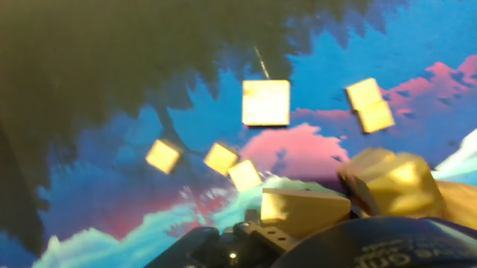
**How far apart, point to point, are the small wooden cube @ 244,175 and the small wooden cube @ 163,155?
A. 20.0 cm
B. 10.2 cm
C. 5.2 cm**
B

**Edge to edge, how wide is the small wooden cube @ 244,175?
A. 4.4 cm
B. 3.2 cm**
B

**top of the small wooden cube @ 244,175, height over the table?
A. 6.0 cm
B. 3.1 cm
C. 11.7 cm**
B

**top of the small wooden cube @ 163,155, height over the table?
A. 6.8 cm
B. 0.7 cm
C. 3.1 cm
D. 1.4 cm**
C

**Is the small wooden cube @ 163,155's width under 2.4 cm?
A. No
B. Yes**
A

